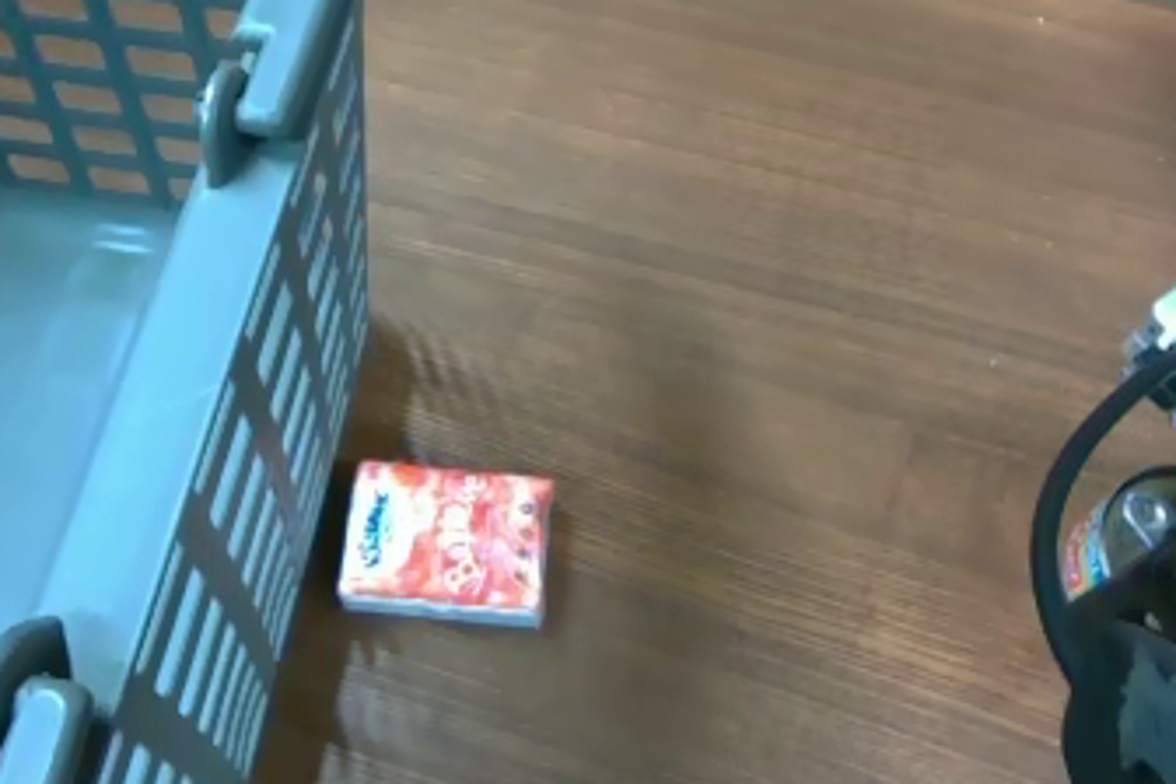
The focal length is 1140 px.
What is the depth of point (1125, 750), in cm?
8.6
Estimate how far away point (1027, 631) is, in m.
0.417
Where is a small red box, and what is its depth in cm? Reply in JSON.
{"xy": [446, 544], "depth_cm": 40.8}
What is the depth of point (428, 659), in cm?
41.5
